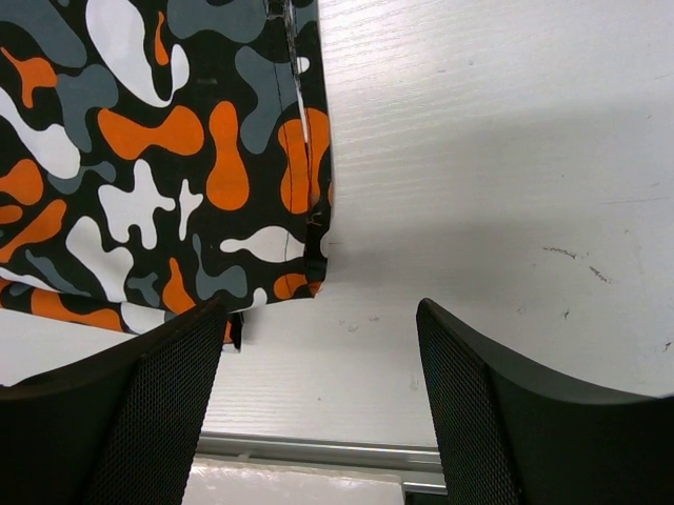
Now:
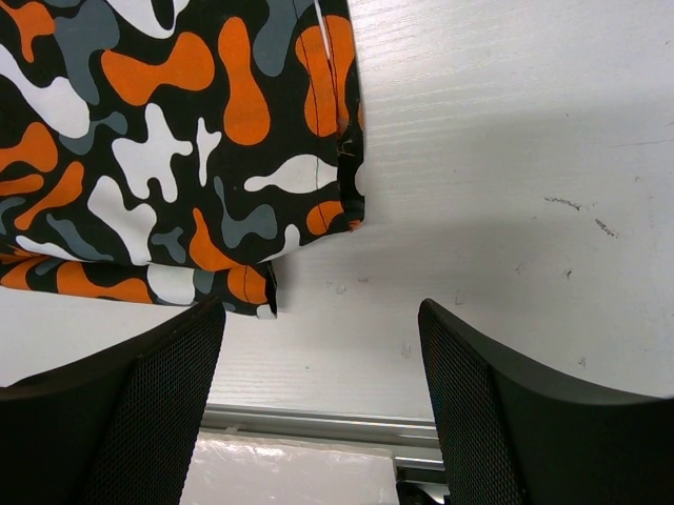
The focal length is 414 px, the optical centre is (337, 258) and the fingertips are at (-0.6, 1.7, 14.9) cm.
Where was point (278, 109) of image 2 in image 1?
[257, 183]
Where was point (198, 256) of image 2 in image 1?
[171, 302]
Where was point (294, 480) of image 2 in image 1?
out of view
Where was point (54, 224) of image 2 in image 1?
[33, 260]
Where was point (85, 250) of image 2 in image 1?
[63, 285]
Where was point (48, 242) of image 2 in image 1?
[28, 274]
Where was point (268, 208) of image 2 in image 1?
[240, 270]
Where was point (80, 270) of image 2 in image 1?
[56, 298]
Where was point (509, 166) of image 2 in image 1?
[507, 220]
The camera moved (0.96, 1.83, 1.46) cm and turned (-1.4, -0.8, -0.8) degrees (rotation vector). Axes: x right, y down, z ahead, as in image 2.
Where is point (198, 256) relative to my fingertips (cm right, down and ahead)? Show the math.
Match in image 1: (171, 302)
Lens distortion: small
With the camera's turn undone = (171, 302) rotated by (1.4, 0.8, 0.8) degrees = (178, 289)
Shift in y = 289 − 256 = 33 px
Pixels from centre = 289 − 258 = 31 px
Depth = (focal length × move down − pixels from centre × move ahead) / shift = (414 × 1.83 − 31 × 1.46) / 33 = (757.62 − 45.26) / 33 = 712.36 / 33 = 21.6 cm
Right of the camera = (x − centre x) × depth / focal length = (198 − 337) × 21.6 / 414 = -7.3 cm
Down from the camera = (y − centre y) × depth / focal length = (256 − 258) × 21.6 / 414 = -0.1 cm
From the fingertips = (right, down, depth) − fingertips = (-7.3, -0.1, 21.6) − (-0.6, 1.7, 14.9) = (-6.7, -1.8, 6.7) cm
Is that point where the fingertips would close? no
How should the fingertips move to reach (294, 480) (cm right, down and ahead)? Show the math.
Match in image 1: out of view, so can't triangulate
Depth by eye ≈ 32.5 cm
Right of the camera ≈ -3.4 cm
Down from the camera ≈ 17.6 cm
From the fingertips = (right, down, depth) − fingertips = (-3.4, 17.6, 32.5) − (-0.6, 1.7, 14.9) = (-2.8, 15.9, 17.6) cm
Is that point where the fingertips would close? no
